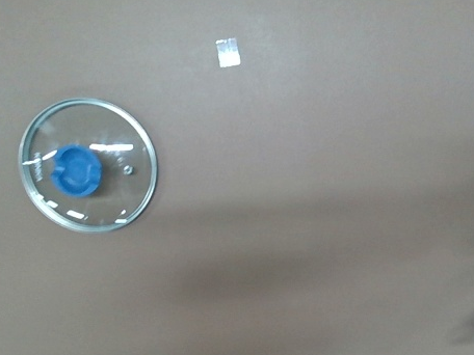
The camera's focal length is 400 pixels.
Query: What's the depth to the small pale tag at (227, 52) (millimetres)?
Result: Around 494 mm.
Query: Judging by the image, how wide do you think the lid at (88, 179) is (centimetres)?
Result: Around 17.6 cm.
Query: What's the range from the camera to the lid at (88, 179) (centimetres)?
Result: Around 48.7 cm.
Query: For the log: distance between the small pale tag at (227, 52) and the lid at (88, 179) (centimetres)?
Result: Around 22.9 cm.
